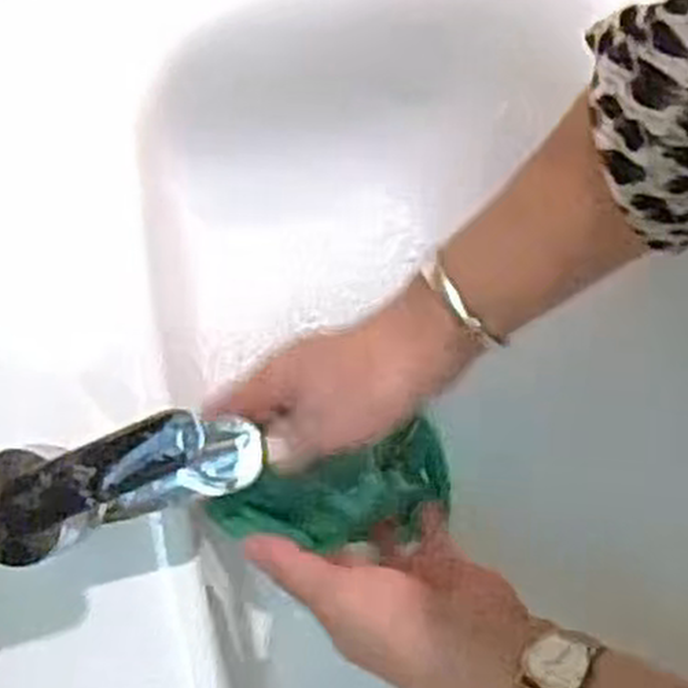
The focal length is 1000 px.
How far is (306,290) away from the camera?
2.070ft

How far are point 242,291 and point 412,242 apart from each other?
0.112 m

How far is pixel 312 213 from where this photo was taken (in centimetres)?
62.2

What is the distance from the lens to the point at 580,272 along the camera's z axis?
0.427 m

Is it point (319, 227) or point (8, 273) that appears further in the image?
point (319, 227)

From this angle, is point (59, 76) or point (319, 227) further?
point (319, 227)

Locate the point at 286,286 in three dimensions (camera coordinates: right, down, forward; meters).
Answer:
(-0.036, -0.038, 0.629)

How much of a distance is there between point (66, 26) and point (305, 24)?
0.134 metres

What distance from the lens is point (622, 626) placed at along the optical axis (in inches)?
22.50

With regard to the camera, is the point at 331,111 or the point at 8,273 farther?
the point at 331,111

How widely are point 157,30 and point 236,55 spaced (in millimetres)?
47

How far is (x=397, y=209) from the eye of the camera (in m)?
0.622

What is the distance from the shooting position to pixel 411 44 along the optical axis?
1.877 ft

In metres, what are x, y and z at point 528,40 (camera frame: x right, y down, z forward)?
(0.107, -0.177, 0.567)

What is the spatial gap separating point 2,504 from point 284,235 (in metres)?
0.281

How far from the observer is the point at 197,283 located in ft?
2.029

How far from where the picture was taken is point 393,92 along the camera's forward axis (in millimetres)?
589

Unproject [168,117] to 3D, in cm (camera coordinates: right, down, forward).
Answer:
(-10.3, -13.4, 57.4)

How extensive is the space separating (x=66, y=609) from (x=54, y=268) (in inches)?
6.94

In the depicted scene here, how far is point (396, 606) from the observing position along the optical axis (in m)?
0.419

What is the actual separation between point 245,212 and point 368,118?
0.315ft
